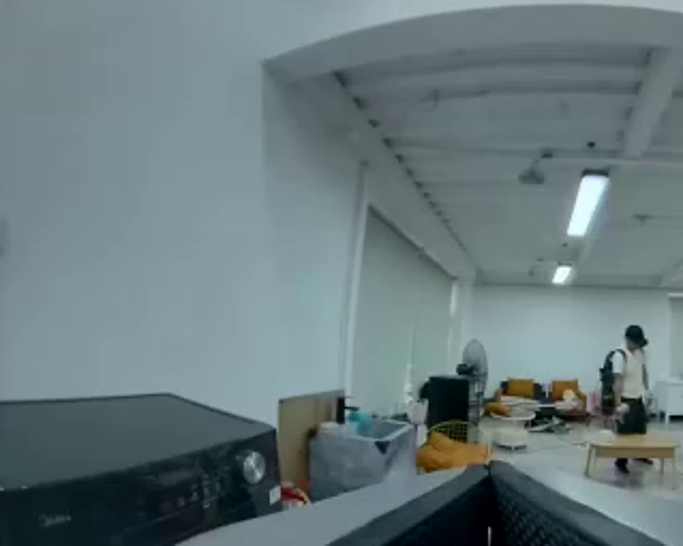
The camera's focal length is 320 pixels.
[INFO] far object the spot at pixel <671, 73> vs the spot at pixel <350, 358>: The spot at pixel <350, 358>
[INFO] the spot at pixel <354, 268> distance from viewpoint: 2.49 m
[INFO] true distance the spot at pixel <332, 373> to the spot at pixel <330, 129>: 1.67 m
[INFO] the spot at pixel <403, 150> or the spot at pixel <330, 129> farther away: The spot at pixel <403, 150>
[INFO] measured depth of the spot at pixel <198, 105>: 1.40 m
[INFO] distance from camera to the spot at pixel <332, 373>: 2.28 m
